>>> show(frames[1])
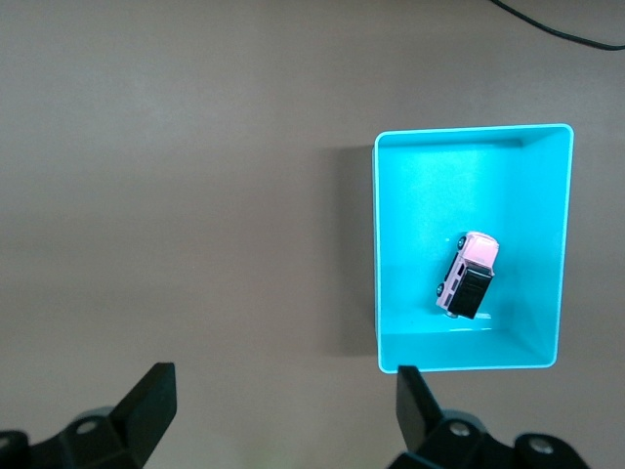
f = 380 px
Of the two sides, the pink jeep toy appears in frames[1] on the right.
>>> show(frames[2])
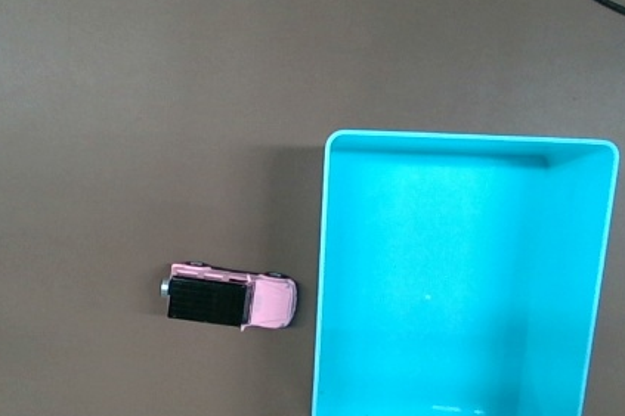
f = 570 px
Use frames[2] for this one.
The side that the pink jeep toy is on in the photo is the left.
